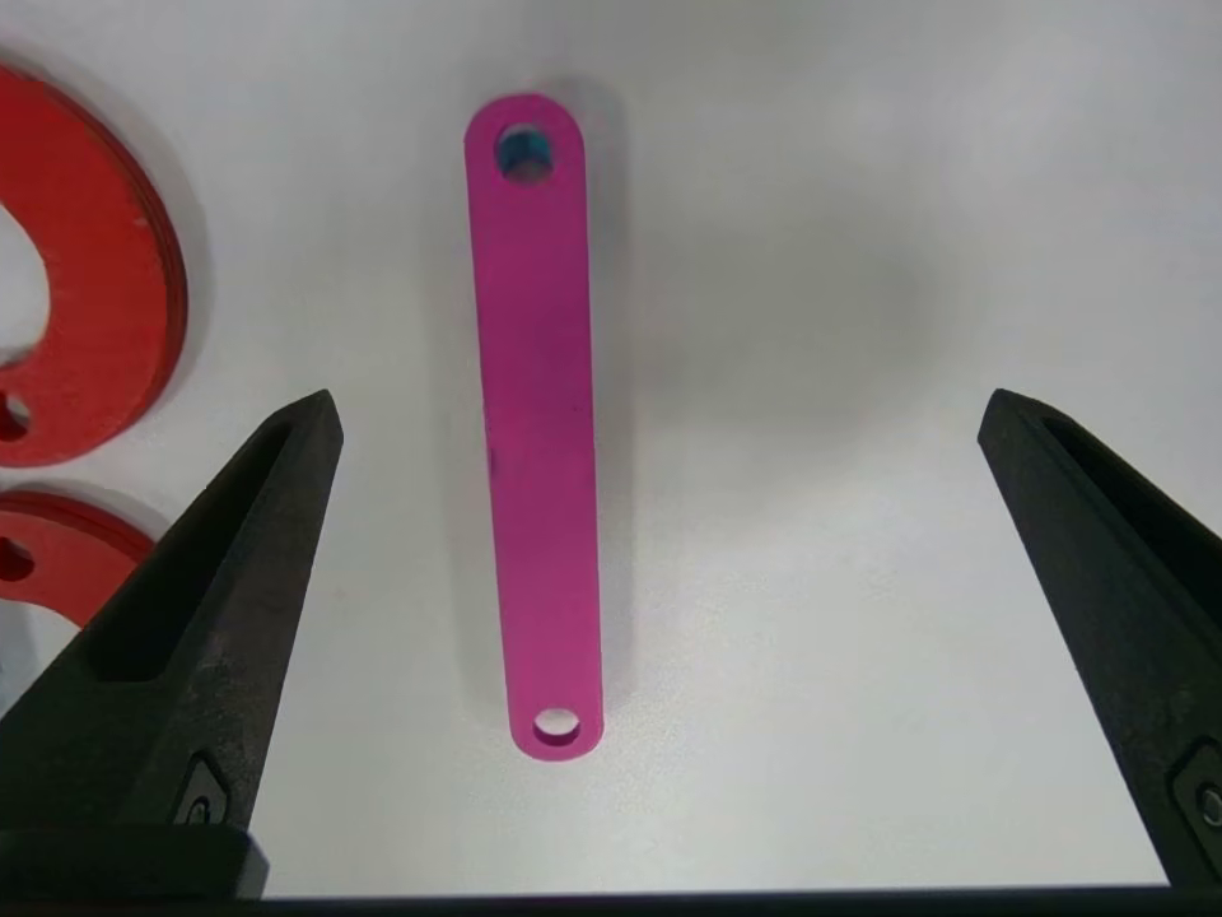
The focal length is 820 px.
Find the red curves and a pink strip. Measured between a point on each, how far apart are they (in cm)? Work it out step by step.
Red curves: at (68, 269), depth: about 13.9 cm
Pink strip: at (537, 420), depth: about 15.1 cm
Gap across the image: about 8.3 cm
Depth gap = 15.1 - 13.9 = 1.2 cm
Distance = sqrt(gap across the image^2 + depth gap^2) = sqrt(8.3^2 + 1.2^2) = 8.4 cm
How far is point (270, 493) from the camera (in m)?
0.10
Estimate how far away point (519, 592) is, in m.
0.16
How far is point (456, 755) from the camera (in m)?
0.18
